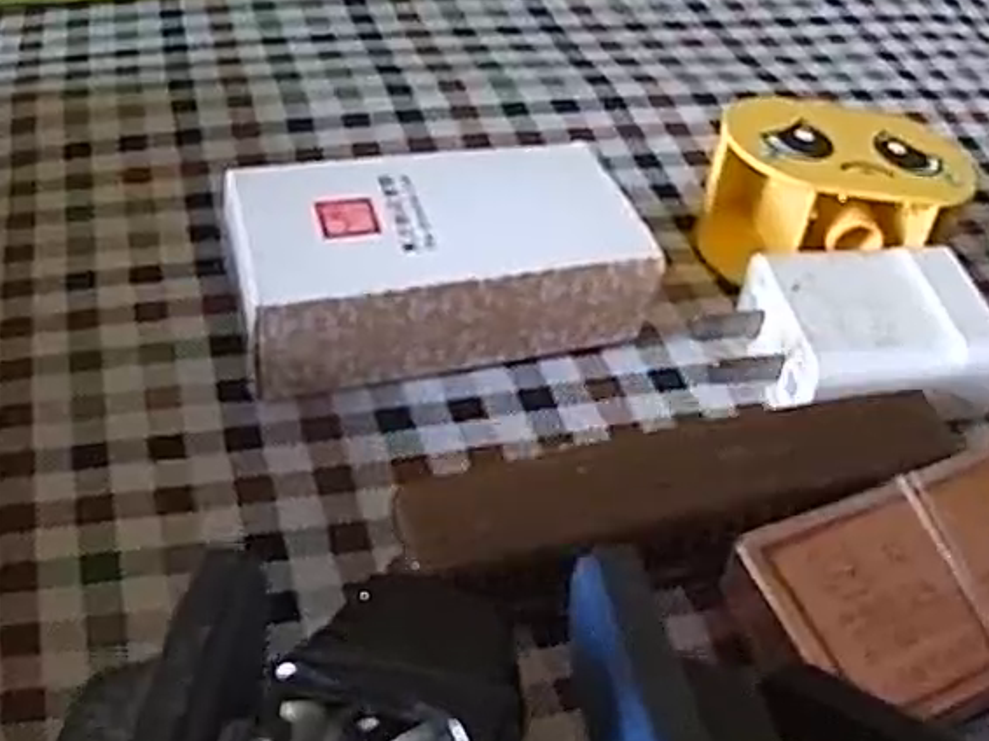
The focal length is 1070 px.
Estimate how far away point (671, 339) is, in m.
0.218
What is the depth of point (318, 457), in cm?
18.9
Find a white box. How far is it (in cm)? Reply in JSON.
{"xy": [404, 264], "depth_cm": 19.1}
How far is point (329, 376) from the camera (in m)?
0.196
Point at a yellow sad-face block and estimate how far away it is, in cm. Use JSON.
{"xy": [801, 179], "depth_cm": 21.3}
